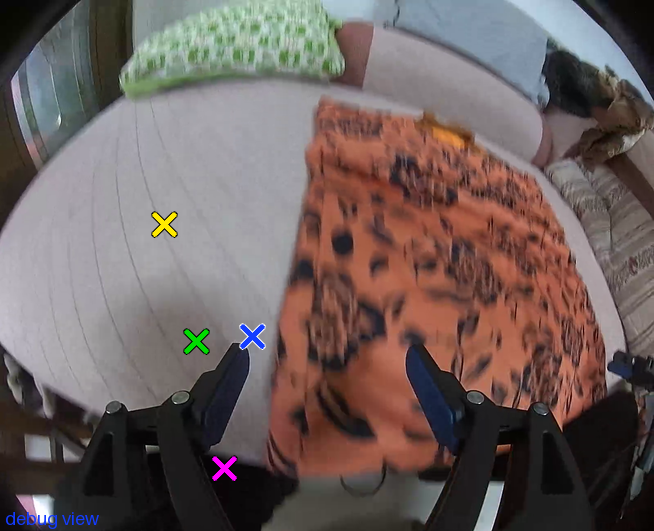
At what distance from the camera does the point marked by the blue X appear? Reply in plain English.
Close to 5.6 inches.
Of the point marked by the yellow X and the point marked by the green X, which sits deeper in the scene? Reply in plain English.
The point marked by the yellow X is further away.
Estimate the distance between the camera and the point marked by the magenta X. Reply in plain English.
That's 3.9 inches.
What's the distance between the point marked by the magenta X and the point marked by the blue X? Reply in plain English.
Best guess: 3.2 inches.
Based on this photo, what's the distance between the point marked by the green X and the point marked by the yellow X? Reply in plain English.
approx 4.1 inches
